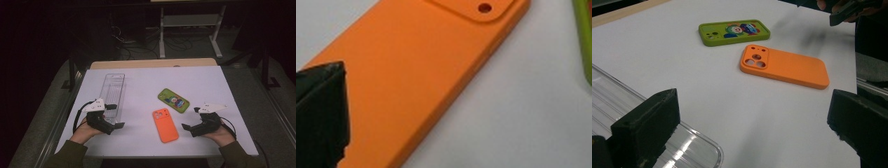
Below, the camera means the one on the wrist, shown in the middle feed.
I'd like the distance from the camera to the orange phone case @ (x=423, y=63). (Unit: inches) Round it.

7 in

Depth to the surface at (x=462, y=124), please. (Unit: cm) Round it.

18 cm

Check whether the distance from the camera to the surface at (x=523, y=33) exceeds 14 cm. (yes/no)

yes

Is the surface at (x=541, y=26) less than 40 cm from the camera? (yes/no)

yes

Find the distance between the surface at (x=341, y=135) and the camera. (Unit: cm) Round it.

9 cm

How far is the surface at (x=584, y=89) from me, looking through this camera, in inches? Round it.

7 in

